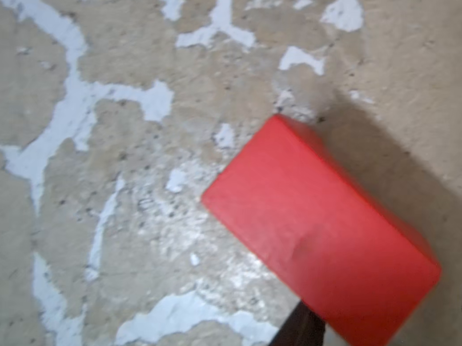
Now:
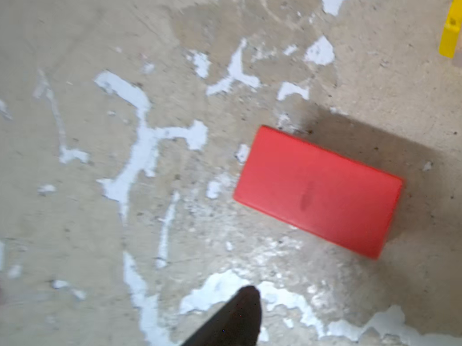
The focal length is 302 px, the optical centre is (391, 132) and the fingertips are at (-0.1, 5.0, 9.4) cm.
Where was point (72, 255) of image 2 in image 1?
out of view
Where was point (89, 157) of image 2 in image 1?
out of view
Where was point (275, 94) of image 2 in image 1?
[276, 61]
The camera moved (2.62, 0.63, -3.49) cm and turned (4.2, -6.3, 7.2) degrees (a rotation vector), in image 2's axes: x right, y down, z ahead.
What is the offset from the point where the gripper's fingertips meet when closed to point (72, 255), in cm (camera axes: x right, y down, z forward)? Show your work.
Match in image 1: out of view, so can't triangulate
Depth by eye ≈ 14.9 cm
Right of the camera ≈ -15.8 cm
Down from the camera ≈ 5.7 cm
Offset = (right, down, depth) - fingertips = (-15.8, 5.7, 14.9) - (-0.1, 5.0, 9.4) = (-15.7, 0.7, 5.5) cm
Would closing now pinch that exact spot? no
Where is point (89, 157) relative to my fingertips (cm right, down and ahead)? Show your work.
Match in image 1: out of view, so can't triangulate
Depth by eye ≈ 15.5 cm
Right of the camera = (x - centre x) * depth / focal length = (89 - 391) * 15.5 / 302 = -15.5 cm
Down from the camera = (y - centre y) * depth / focal length = (157 - 132) * 15.5 / 302 = 1.3 cm
Offset = (right, down, depth) - fingertips = (-15.5, 1.3, 15.5) - (-0.1, 5.0, 9.4) = (-15.4, -3.7, 6.1) cm
Would closing now pinch that exact spot? no
